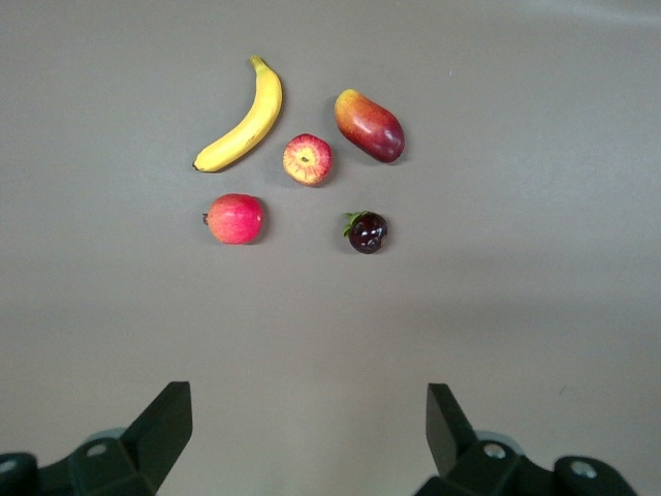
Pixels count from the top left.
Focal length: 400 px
Would you need to slide right to line up with the dark fruit @ (366, 229)? (Y/N) Y
Would you need to slide right to line up with the plain red round fruit @ (234, 216)? (Y/N) N
Vertical offset of the dark fruit @ (366, 229) w.r.t. gripper axis, gripper frame. 5.8 centimeters up
how far ahead along the gripper direction is the dark fruit @ (366, 229) approx. 41.8 centimeters
What advance is still needed to bring the fingertips level with the plain red round fruit @ (234, 216)? approx. 41.1 centimeters
Find how much the plain red round fruit @ (234, 216) is above or below the end effector axis, per the wrist camera. 7.7 centimeters up
